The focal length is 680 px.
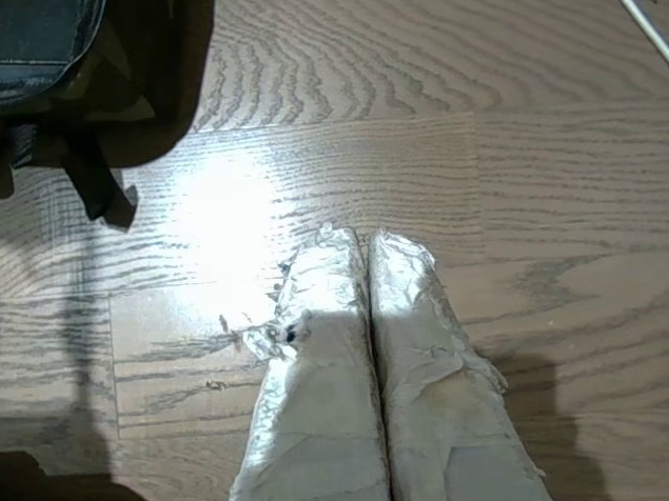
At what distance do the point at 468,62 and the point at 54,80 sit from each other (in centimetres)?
34.7

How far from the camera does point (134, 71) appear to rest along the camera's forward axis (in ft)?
1.657

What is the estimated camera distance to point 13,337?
1.927 ft

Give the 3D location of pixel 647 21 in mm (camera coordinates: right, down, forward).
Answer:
(268, -196, 606)

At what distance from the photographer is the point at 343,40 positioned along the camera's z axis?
612mm

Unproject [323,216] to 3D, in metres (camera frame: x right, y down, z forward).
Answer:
(-0.011, -0.028, 0.598)

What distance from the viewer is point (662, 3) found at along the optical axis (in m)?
0.609

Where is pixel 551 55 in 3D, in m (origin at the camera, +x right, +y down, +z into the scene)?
(0.187, -0.168, 0.607)

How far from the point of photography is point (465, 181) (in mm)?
598

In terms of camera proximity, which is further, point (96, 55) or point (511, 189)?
point (511, 189)

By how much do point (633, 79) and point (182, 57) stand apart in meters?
0.394

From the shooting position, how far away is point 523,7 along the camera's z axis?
61.1 centimetres

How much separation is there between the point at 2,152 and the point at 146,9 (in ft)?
0.653

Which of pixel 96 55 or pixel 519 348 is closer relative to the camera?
pixel 96 55

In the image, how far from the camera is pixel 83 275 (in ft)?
1.945

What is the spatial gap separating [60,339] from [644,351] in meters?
0.507

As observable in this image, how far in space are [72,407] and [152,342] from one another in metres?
0.092

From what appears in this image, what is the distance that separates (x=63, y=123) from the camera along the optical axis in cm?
53.8

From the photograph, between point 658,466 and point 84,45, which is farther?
point 658,466

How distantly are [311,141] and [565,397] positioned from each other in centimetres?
31.1

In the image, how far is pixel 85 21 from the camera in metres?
0.444
